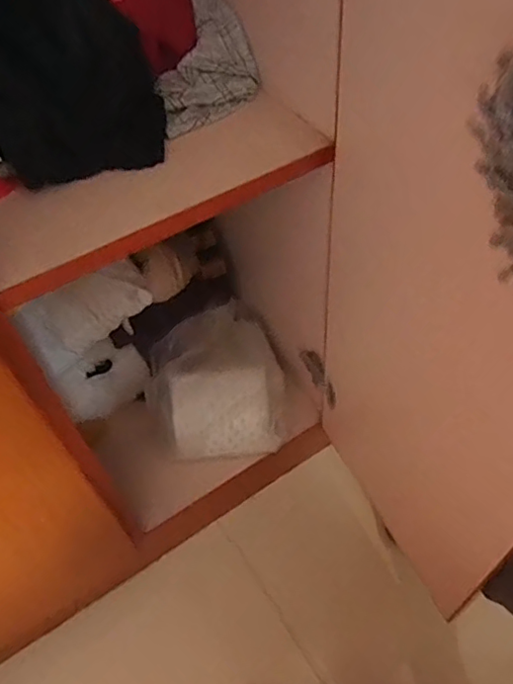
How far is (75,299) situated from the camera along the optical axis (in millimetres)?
881

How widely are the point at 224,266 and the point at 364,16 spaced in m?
0.638

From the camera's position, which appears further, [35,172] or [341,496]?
[341,496]

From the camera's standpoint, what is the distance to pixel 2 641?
2.889ft

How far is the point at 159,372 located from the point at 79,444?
363 millimetres

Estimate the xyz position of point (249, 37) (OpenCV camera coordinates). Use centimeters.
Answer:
(-0.7, -36.1, 66.9)

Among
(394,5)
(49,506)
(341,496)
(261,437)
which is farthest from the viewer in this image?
(341,496)

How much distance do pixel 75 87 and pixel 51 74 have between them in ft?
0.080

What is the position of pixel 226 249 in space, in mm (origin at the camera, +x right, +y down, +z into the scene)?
(-54, -173, 1055)

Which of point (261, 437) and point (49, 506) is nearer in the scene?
point (49, 506)

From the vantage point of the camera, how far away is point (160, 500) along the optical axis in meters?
1.040

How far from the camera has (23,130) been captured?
0.589 meters

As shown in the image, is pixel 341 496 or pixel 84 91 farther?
pixel 341 496

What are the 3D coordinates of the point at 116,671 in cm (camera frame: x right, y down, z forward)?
(-34.7, 81.9, 138.7)

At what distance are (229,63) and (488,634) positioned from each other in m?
1.258

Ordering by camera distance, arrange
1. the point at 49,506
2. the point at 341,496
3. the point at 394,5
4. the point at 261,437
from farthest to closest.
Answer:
the point at 341,496 > the point at 261,437 > the point at 49,506 > the point at 394,5

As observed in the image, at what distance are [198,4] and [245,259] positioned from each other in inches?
16.78

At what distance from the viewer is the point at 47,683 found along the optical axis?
4.153 ft

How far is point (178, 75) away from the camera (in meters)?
0.677

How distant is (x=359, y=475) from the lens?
3.218 feet

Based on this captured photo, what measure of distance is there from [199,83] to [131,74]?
96 millimetres

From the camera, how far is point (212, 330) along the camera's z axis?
107.5cm

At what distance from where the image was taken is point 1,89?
58.0cm
